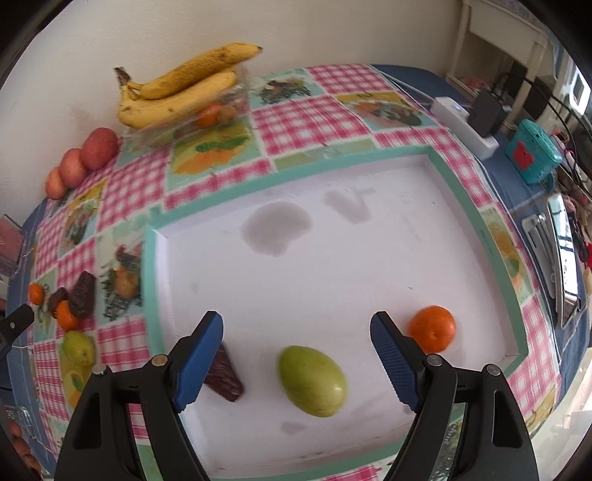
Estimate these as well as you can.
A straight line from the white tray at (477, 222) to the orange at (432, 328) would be 11.5 cm long.
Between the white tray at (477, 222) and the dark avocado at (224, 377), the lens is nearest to the dark avocado.
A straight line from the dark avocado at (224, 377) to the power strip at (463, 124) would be 40.3 cm long.
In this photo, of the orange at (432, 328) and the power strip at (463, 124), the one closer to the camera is the orange.
